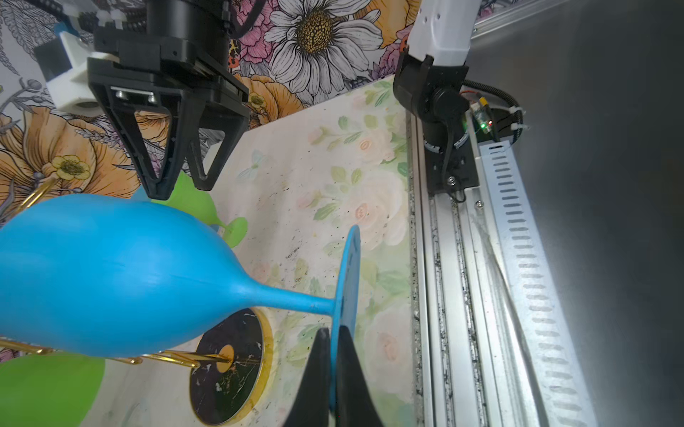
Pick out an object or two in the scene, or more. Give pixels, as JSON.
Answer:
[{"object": "wine glass", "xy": [110, 273]}]

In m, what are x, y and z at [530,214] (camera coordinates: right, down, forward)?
(0.247, 0.010, 0.301)

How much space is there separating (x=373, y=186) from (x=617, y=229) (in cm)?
29.8

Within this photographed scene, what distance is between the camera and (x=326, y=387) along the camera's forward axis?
0.07 metres

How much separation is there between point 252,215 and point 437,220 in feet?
1.32

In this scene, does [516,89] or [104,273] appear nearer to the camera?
[104,273]

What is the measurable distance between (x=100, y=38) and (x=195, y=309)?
171mm

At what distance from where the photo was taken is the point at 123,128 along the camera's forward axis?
166 mm

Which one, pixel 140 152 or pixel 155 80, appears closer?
pixel 155 80

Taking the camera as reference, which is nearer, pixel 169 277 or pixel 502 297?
pixel 169 277

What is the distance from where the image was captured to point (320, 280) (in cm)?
39.4

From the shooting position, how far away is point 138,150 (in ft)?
0.57

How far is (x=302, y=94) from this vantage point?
747 millimetres

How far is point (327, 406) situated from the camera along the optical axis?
0.196 ft

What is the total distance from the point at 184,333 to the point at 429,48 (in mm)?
337

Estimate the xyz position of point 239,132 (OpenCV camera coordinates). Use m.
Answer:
(-0.094, -0.068, 0.241)

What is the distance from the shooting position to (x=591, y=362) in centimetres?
22.1

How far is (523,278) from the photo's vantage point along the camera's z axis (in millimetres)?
273
